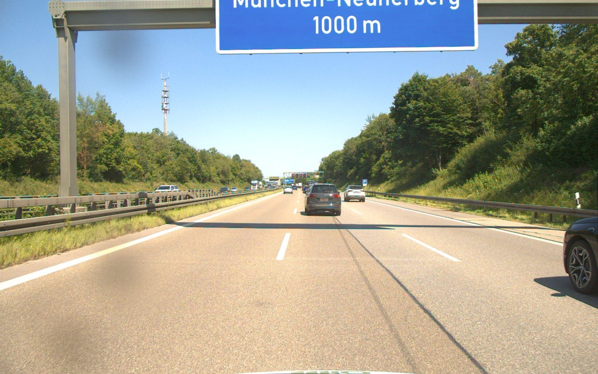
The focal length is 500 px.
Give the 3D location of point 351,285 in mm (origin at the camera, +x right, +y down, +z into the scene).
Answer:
(745, 1513, 7836)

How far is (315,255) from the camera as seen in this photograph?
11130 millimetres

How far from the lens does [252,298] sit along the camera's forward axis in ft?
22.6

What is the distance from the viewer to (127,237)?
48.2ft

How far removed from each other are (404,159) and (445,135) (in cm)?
959

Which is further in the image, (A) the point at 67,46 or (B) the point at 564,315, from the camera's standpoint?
(A) the point at 67,46

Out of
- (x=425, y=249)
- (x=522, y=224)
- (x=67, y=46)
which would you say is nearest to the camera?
(x=425, y=249)

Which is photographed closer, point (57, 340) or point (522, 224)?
point (57, 340)

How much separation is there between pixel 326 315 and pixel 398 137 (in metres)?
65.0

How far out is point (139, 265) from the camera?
9.48m

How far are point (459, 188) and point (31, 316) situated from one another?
44888 mm

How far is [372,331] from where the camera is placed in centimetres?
538

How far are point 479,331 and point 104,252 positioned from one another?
342 inches

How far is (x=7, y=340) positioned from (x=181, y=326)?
1.68 metres

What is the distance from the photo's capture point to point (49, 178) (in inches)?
2589

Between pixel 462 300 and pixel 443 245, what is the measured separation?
21.5 feet

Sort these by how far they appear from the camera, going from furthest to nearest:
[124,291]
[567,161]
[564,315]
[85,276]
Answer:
[567,161], [85,276], [124,291], [564,315]

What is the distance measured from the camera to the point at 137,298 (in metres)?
6.88

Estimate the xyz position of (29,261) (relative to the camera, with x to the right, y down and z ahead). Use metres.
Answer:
(-5.30, 1.43, 9.70)

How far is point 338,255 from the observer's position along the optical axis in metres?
11.2

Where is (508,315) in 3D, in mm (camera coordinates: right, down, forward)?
(2478, 1513, 6081)

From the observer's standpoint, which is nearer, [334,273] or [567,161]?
[334,273]

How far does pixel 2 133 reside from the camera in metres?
55.8
